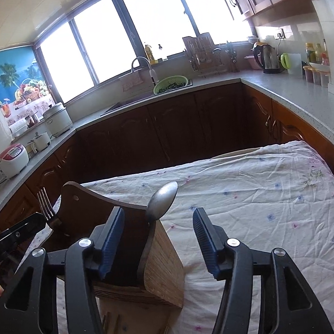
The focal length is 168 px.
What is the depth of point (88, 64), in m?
1.677
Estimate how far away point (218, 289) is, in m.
0.168
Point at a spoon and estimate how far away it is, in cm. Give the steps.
Position in the image: (163, 201)
Opposite edges: (148, 219), (175, 181)
Size in the image = √((175 − 148)² + (219 − 181)²) = 47 px
True size ≈ 3.6 cm
Distance from the camera = focal length × true size ÷ size in the image = 168 × 3.6 ÷ 47 = 12.9 cm
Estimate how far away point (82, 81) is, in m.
1.838
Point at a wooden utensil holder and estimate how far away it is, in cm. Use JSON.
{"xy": [126, 241], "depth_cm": 15.0}
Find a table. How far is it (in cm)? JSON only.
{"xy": [262, 212], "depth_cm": 23.5}
